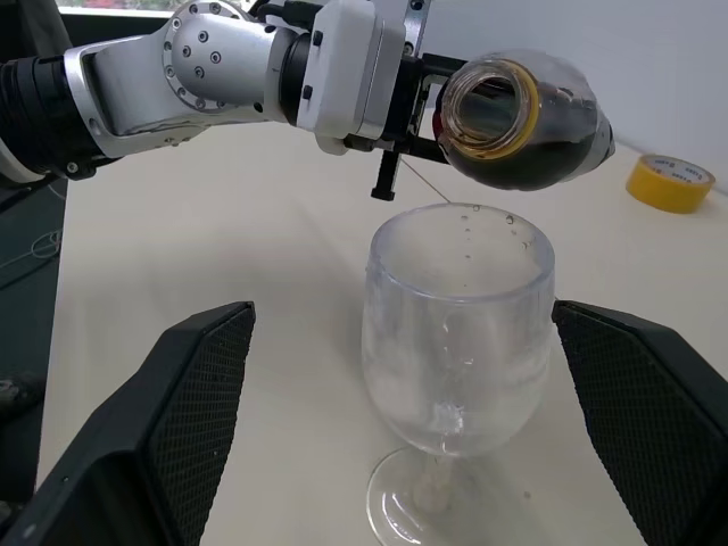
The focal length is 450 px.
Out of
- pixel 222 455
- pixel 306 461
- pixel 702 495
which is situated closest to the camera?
pixel 702 495

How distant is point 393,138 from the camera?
0.215 m

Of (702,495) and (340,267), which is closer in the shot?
(702,495)

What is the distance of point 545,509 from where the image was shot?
0.243m

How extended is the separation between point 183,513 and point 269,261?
13.01 inches

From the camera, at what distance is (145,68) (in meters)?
0.221

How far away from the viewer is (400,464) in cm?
25.7

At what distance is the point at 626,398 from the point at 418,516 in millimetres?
193

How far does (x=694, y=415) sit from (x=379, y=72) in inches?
5.93

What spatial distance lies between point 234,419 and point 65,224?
0.412 m

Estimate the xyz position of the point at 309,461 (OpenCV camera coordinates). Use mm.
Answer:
(-27, 108, 256)

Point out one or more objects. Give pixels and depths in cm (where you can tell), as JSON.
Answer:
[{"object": "bottle", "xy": [530, 113], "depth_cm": 14.2}, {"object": "dark drink", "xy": [547, 154]}]

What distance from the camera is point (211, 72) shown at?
0.211 meters

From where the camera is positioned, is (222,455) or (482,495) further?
(482,495)

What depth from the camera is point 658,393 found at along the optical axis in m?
0.069

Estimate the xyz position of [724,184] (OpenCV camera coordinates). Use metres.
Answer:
(0.472, -0.114, 0.567)

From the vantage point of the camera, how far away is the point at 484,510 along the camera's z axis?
241mm

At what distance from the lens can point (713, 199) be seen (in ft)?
1.798
